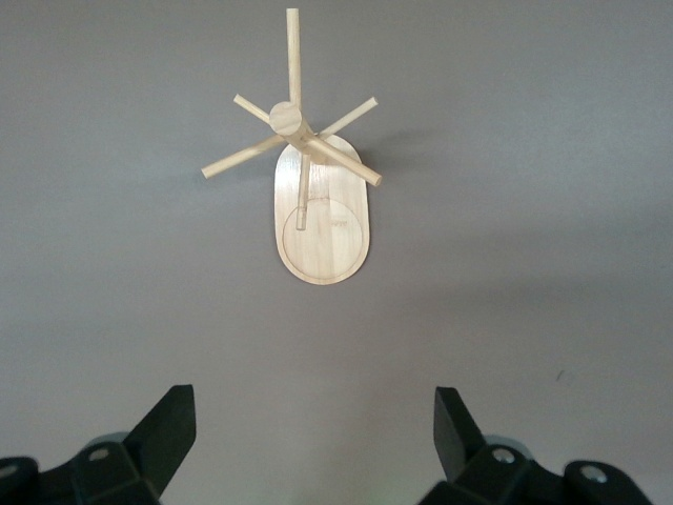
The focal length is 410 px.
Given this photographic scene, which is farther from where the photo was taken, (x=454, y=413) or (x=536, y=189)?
(x=536, y=189)

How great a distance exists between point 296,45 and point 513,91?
0.38m

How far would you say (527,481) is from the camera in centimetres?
9.7

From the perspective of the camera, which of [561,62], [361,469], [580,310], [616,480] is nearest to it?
[616,480]

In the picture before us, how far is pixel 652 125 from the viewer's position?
1.883 feet

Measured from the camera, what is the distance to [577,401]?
635 mm

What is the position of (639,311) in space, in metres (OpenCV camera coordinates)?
(0.454, 0.083, 0.612)

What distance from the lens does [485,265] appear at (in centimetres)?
61.0

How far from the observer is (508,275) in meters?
0.61

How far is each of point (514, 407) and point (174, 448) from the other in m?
0.63

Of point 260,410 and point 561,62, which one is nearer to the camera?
point 561,62

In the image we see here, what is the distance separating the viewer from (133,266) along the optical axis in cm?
62.8

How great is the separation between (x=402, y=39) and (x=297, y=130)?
357 mm

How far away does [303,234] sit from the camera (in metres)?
0.60

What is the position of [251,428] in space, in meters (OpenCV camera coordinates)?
(-0.143, 0.279, 0.660)

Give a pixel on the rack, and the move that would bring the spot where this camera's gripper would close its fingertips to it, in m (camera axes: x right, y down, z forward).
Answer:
[321,225], offset (-0.017, -0.108, 0.433)

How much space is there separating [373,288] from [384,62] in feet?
1.07

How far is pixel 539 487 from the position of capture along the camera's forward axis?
3.92 inches
